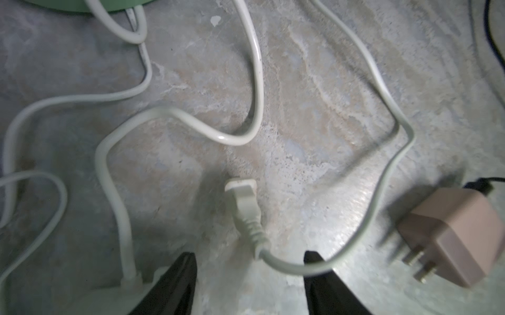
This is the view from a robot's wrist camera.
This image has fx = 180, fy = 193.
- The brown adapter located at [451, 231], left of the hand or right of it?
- Pretty sure it's right.
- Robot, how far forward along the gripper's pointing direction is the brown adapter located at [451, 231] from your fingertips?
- 16 millimetres more.
